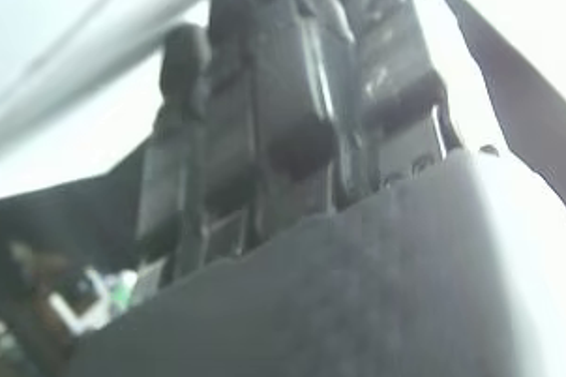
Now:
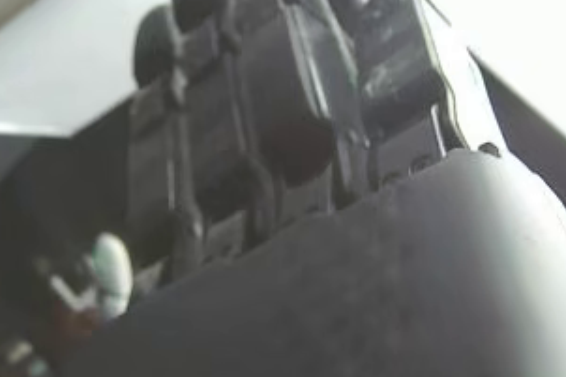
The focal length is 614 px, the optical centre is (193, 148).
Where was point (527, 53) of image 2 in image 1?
out of view
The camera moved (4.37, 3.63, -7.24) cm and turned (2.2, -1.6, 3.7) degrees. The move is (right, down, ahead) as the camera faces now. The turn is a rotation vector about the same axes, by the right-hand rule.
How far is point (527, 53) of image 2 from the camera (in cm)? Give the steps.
Match in image 1: out of view, so can't triangulate
Estimated depth ≈ 48.2 cm
